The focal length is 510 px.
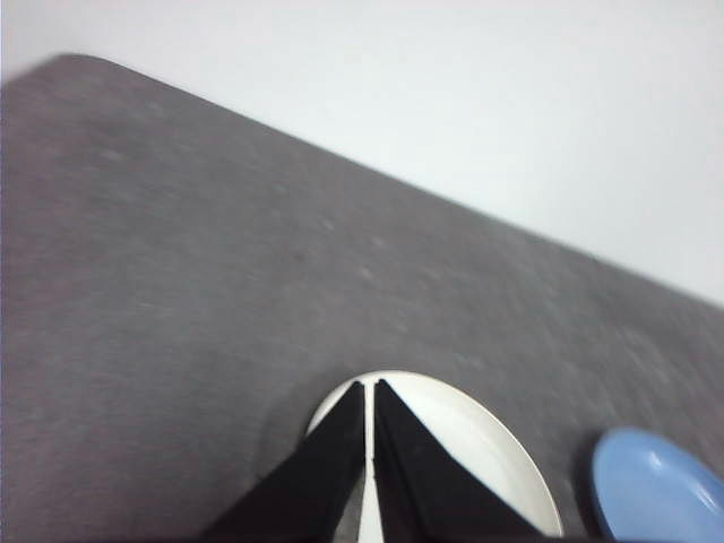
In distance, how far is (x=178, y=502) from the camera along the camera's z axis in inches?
11.86

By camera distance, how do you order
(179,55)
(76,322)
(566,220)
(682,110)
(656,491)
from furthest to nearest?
(566,220), (682,110), (179,55), (656,491), (76,322)

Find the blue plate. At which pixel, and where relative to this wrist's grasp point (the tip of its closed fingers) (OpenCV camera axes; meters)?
[656,492], offset (0.269, 0.179, 0.364)

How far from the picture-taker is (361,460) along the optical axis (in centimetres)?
10.8

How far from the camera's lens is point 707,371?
740 mm

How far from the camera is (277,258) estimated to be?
1.681ft

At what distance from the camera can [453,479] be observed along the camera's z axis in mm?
79

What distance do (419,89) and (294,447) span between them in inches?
20.34

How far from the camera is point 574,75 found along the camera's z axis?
2.300ft

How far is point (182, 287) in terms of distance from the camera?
0.429 metres

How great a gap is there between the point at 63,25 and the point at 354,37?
355 millimetres

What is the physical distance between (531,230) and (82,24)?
69.8 centimetres

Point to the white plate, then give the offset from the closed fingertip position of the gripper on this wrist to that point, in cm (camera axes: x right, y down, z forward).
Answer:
(475, 454), offset (8.5, 11.9, 29.7)

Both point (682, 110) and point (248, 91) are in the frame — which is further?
point (682, 110)

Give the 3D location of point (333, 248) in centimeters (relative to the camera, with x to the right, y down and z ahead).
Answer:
(-4.1, -2.7, 56.8)

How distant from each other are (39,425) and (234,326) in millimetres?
153

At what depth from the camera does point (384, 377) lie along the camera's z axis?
41.9cm

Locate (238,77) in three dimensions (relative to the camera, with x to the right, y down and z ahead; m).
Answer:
(-0.174, -0.256, 0.677)

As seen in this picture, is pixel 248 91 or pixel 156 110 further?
pixel 248 91
